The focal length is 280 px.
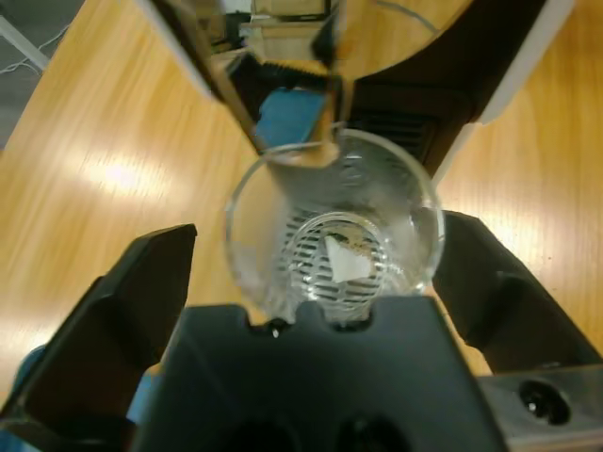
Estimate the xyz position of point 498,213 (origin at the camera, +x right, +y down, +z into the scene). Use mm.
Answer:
(130, -21, 190)

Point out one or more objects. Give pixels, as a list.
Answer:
- tumbler [334, 231]

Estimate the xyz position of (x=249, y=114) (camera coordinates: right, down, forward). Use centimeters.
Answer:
(-1.9, -4.3, 9.2)

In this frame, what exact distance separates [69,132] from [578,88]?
446 mm

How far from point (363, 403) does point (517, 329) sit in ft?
0.18

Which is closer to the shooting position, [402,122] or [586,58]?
[402,122]

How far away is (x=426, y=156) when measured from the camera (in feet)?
0.35

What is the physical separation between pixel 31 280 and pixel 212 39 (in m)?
0.28

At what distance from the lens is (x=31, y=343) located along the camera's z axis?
0.721ft

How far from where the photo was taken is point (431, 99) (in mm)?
81

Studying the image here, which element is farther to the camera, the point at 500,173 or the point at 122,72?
the point at 122,72

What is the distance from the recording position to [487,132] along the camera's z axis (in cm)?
20.5

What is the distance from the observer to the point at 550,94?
0.673ft

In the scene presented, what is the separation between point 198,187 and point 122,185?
7.3 cm

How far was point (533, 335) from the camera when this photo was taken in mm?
67

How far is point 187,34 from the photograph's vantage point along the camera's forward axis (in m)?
0.07

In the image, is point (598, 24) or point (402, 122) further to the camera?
point (598, 24)

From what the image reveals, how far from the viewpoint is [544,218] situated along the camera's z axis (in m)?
0.18
